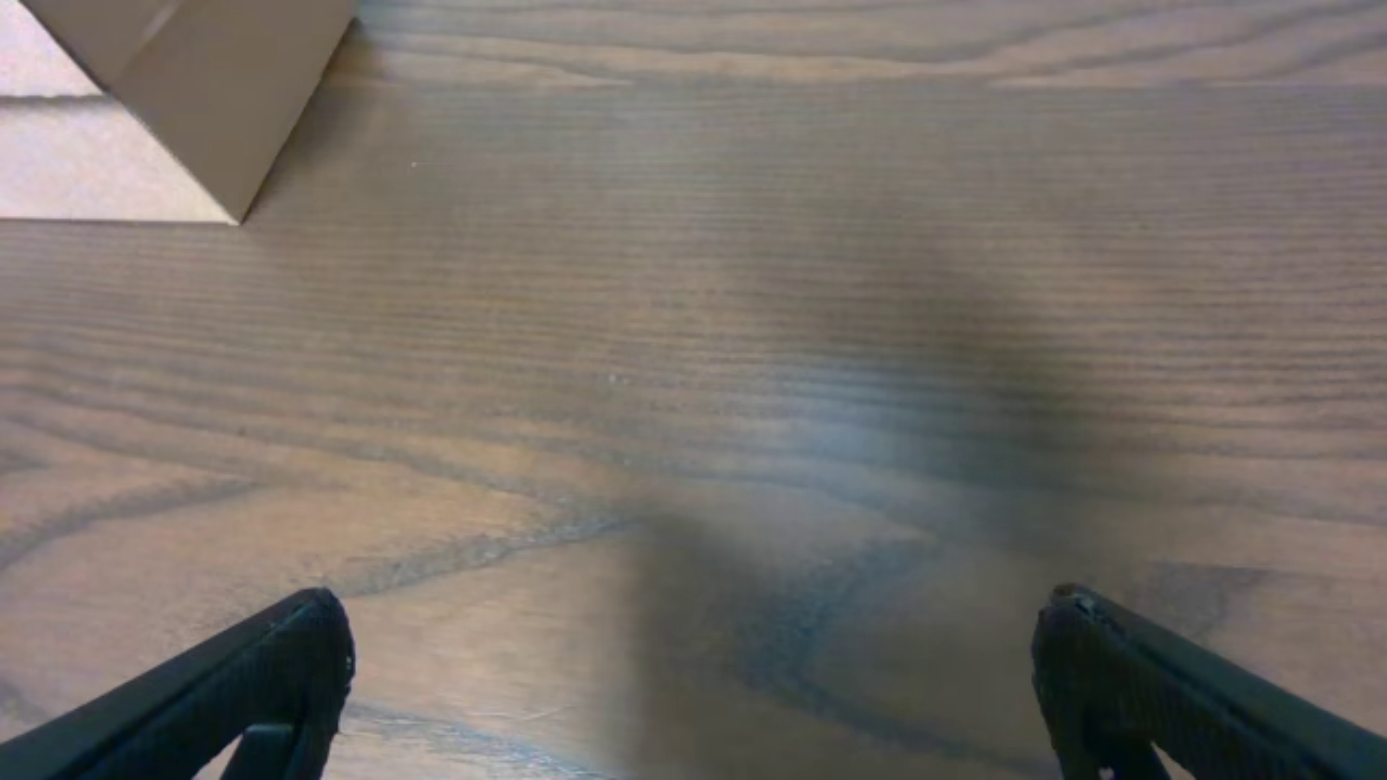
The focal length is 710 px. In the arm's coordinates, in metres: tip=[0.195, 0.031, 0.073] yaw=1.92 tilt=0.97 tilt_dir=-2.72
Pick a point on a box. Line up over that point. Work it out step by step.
Box: at (157, 87)
Where the gripper would land: (723, 714)
Error right in the picture: about -0.175 m
Error up in the picture: about 0.179 m
Picture right, in the arm's axes = (cos(yaw), sin(yaw)) = (cos(1.92), sin(1.92)) = (-0.342, 0.940)
Picture up, in the arm's axes = (-sin(yaw), cos(yaw)) = (-0.940, -0.342)
Move = error right * picture right + error up * picture up = -0.175 * (-0.342, 0.940) + 0.179 * (-0.940, -0.342) = (-0.108, -0.226) m
New position = tip + move = (0.195, 0.031) + (-0.108, -0.226) = (0.087, -0.195) m
Distance to move = sqrt((-0.108)^2 + (-0.226)^2) = 0.250 m
Lined up before the move (within 0.02 m)? 0.250 >= 0.02, so no
